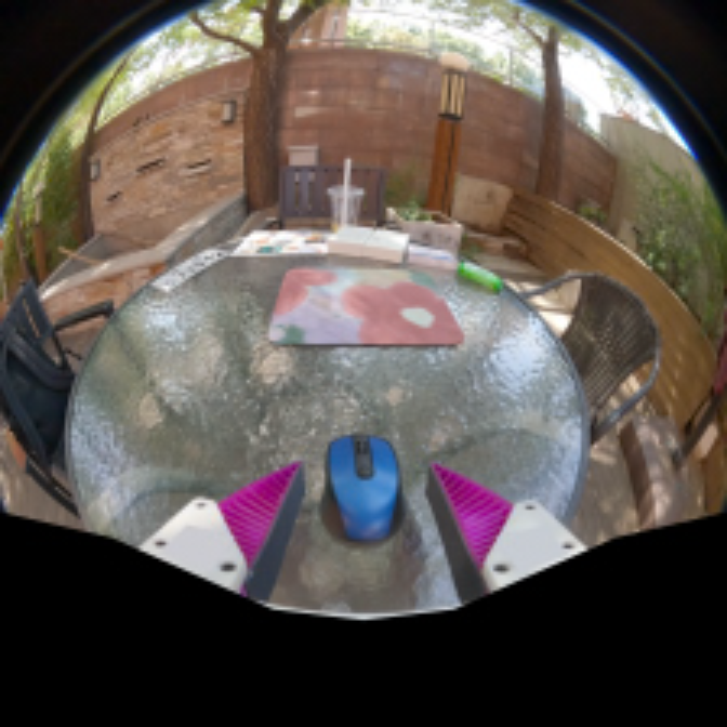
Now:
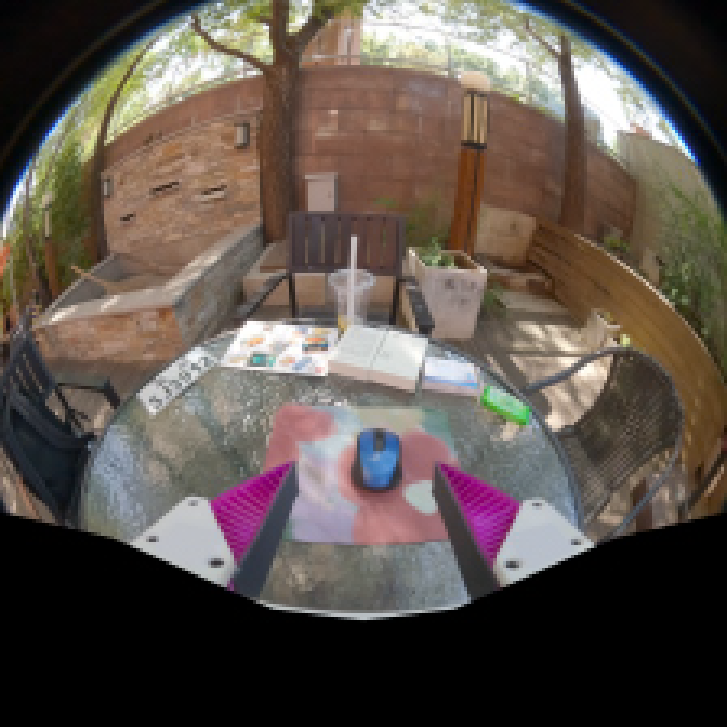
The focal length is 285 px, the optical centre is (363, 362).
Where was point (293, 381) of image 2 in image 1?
[298, 260]
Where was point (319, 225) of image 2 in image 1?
[308, 176]
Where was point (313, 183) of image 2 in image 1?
[295, 154]
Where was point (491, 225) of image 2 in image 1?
[468, 193]
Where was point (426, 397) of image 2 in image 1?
[412, 266]
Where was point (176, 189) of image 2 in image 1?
[163, 166]
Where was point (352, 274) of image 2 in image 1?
[346, 187]
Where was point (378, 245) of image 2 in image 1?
hidden
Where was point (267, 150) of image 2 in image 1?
[252, 125]
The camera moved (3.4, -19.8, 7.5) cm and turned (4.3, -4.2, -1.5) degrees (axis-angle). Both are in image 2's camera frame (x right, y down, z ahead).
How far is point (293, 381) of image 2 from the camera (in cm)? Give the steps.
In image 1: (298, 260)
Lens distortion: too large to triangulate
Estimated depth ≈ 46.5 cm
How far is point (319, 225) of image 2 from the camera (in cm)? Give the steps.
In image 1: (308, 176)
Lens distortion: too large to triangulate
Estimated depth ≈ 105.4 cm
